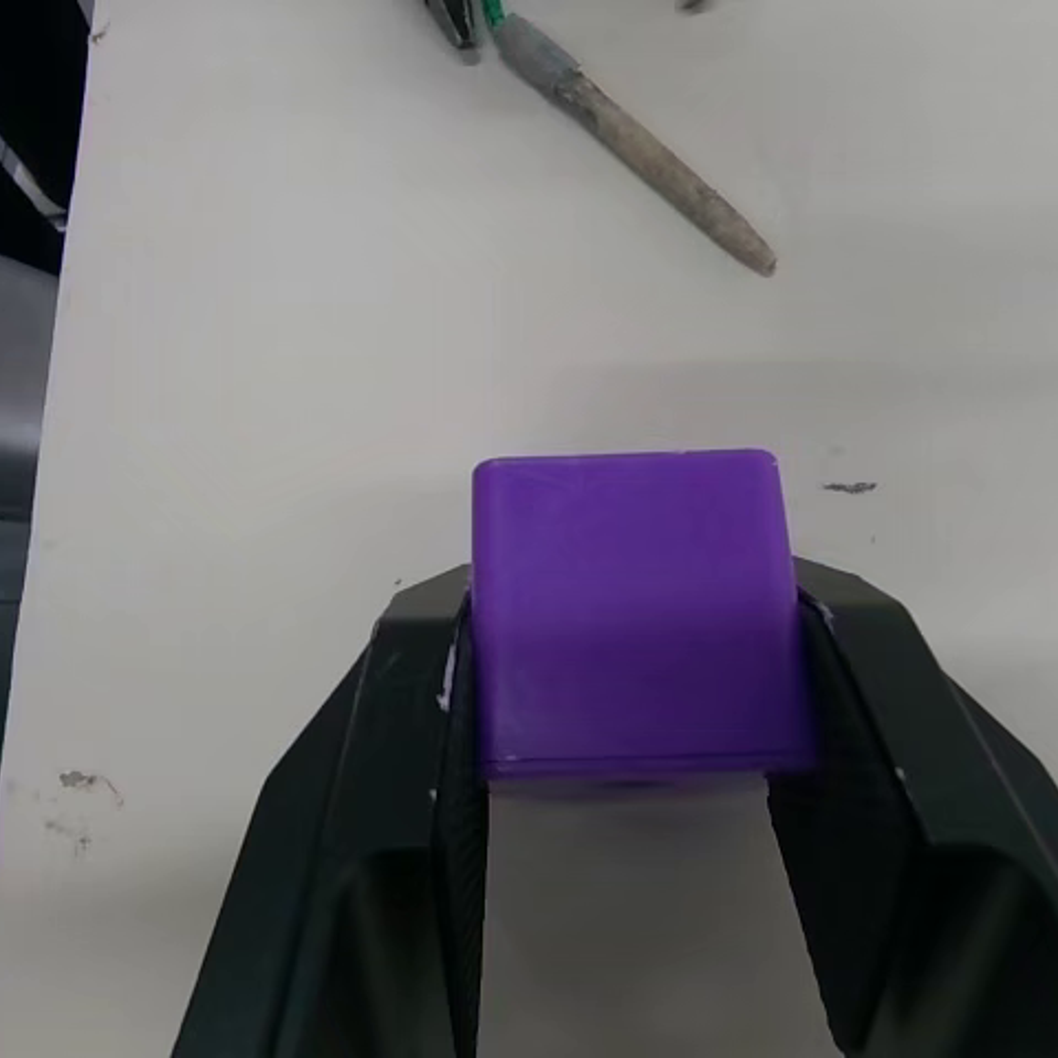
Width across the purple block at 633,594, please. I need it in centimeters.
The true width of the purple block at 633,594 is 2.8 cm.

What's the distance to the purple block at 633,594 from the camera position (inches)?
From the viewpoint of this photo, the purple block at 633,594 is 3.0 in away.

